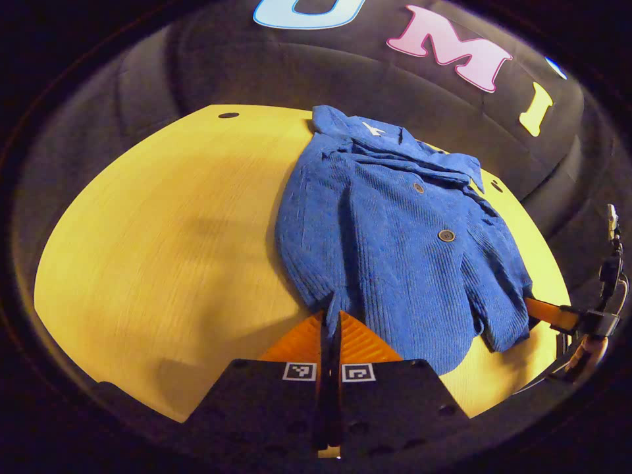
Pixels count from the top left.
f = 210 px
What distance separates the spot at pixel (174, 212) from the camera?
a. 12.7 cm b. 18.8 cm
b.
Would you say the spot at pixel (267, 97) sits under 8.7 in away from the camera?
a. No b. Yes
a.
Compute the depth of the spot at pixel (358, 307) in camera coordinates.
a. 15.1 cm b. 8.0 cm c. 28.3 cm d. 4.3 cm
a.
